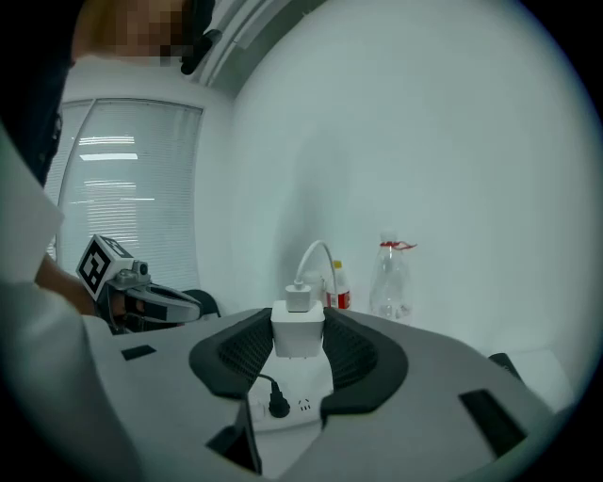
**Tell me the distance from the camera to the charger. (in inches)
Answer "n/a" if you can't see it.**
3.9 inches.

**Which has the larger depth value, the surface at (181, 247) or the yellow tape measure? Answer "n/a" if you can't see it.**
n/a

